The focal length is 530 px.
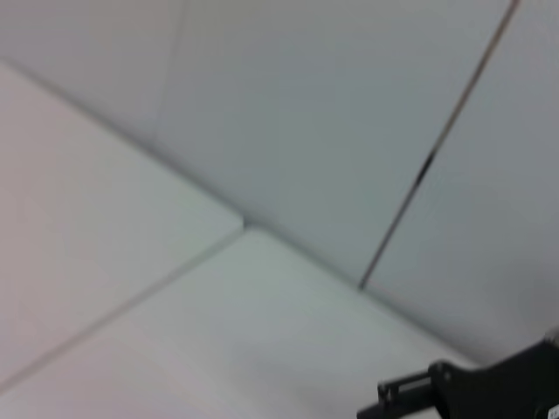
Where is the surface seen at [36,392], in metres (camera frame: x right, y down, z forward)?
(-0.189, 0.143, 0.428)

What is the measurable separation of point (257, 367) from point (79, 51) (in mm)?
544

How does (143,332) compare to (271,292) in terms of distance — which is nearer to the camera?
(143,332)

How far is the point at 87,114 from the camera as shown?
0.812m

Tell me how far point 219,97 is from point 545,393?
0.516m

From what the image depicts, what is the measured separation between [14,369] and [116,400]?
8.6cm

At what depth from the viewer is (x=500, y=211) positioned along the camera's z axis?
595 mm

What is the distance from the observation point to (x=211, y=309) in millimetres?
571

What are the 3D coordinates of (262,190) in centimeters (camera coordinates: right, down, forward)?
(-1.5, -3.1, 73.1)

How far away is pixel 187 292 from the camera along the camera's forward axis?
1.896 feet

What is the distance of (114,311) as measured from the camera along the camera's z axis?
52.3 cm

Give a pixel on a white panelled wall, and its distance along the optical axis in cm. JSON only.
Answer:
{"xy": [349, 105], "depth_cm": 63.0}

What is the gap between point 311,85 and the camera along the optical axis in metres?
0.644

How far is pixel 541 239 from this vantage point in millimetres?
586

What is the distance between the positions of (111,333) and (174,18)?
0.416 metres

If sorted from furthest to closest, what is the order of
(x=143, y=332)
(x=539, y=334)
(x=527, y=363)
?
1. (x=539, y=334)
2. (x=143, y=332)
3. (x=527, y=363)

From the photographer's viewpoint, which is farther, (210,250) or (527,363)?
(210,250)

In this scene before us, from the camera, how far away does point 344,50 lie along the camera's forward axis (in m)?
0.609
